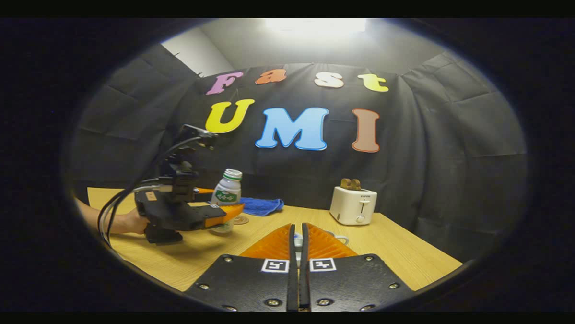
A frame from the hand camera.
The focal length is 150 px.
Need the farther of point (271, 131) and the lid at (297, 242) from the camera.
Point (271, 131)
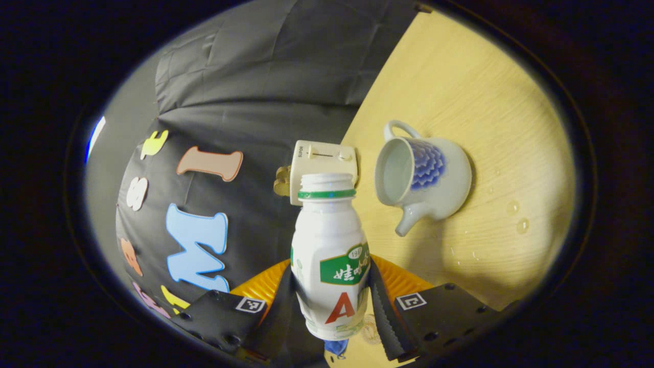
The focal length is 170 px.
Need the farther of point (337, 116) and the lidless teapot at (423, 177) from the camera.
Point (337, 116)
